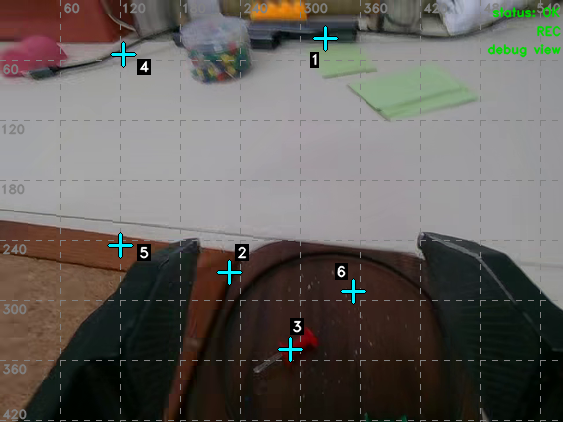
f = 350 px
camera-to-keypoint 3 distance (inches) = 5.2
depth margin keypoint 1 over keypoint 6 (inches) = 9.9
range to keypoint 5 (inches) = 6.5
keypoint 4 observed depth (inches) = 16.3
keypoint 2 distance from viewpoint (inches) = 5.9
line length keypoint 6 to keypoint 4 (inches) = 16.0
